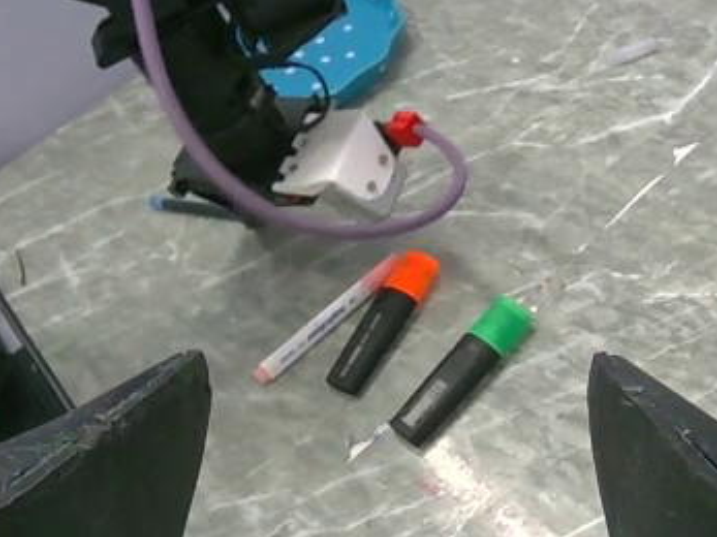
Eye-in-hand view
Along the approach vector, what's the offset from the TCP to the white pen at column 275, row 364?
About 20.7cm

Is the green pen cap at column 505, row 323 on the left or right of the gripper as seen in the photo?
Right

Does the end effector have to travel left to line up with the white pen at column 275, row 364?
Yes

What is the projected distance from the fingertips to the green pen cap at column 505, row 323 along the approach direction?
About 20.8cm

